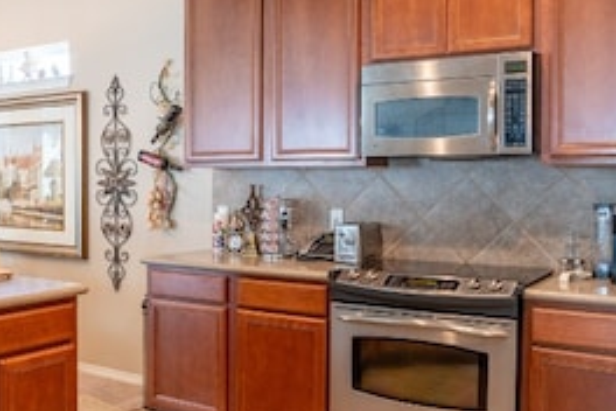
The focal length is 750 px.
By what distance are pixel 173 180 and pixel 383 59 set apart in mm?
1672

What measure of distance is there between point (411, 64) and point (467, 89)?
0.28 m

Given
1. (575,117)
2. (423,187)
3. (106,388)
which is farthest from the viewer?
(106,388)

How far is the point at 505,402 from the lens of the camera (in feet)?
10.1

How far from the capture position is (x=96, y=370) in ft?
16.4

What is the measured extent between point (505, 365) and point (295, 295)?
3.10ft

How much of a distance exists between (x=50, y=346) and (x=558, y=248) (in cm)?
227

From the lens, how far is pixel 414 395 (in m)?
3.25

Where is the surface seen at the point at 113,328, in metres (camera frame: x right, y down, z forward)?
(-1.33, 0.83, 4.92)

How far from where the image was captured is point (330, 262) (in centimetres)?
379

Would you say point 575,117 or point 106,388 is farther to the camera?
point 106,388

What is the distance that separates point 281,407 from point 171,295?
2.62 ft

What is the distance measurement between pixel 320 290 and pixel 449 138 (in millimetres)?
871

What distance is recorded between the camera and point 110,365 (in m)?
4.94

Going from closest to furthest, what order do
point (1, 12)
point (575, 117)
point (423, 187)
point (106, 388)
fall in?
point (575, 117) → point (423, 187) → point (106, 388) → point (1, 12)

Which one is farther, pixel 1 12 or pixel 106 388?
pixel 1 12

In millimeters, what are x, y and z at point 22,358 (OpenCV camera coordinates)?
(-1042, 559, 2594)

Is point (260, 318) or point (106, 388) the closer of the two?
point (260, 318)

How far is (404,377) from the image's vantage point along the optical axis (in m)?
3.27

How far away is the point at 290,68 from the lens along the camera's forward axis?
12.4 ft

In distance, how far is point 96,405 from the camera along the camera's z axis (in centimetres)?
429

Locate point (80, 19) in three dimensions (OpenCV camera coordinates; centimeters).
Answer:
(-158, -129, 498)

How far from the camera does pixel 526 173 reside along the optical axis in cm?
365
